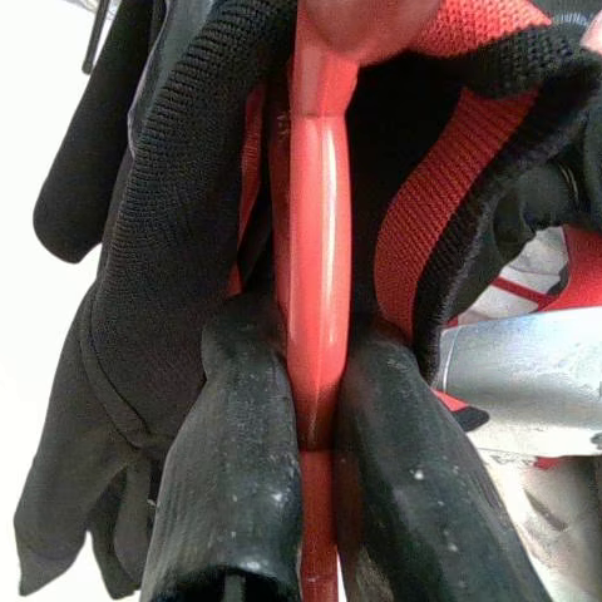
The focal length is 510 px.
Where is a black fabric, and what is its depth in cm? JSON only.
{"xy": [222, 473], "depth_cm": 5.5}
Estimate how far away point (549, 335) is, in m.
0.325
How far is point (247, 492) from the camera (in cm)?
5.3
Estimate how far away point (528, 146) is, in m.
0.065
